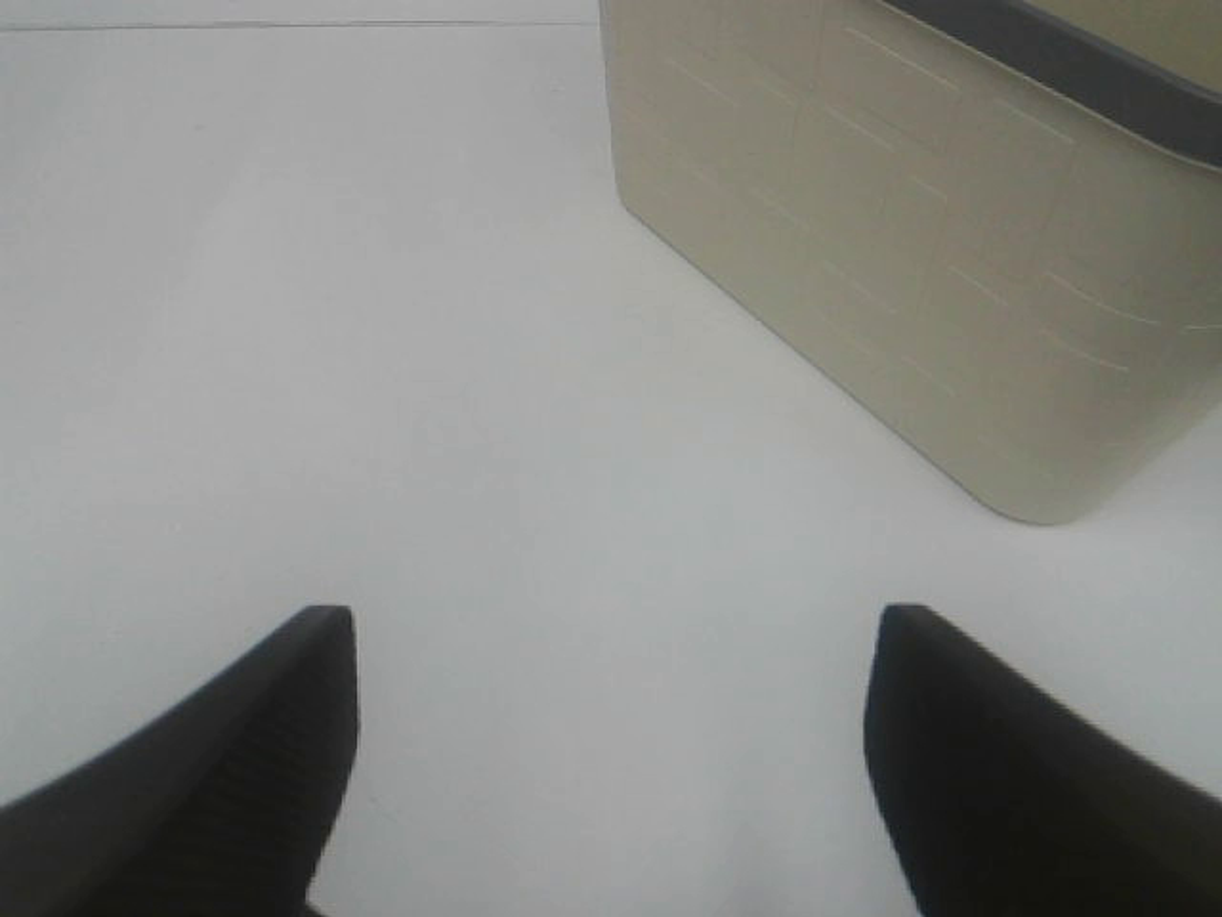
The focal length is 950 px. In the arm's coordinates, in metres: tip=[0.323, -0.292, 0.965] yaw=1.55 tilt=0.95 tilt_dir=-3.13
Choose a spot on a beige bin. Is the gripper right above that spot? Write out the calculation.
Beige bin: pixel (917, 249)
Going straight down, the gripper lands: below the picture
Gap right in the picture ≈ 0.116 m
Gap up in the picture ≈ 0.217 m
Picture right, in the arm's axes = (cos(yaw), sin(yaw)) = (cos(1.55), sin(1.55)) = (0.021, 1.000)
Picture up, in the arm's axes = (-sin(yaw), cos(yaw)) = (-1.000, 0.021)
Move = gap right × picture right + gap up × picture up = 0.116 × (0.021, 1.000) + 0.217 × (-1.000, 0.021) = (-0.215, 0.121) m
Goal = tip + move = (0.323, -0.292) + (-0.215, 0.121) = (0.108, -0.171) m
Distance to move = √((-0.215)² + 0.121²) = 0.247 m
Lined up (within 0.02 m)? 0.247 ≥ 0.02, so no
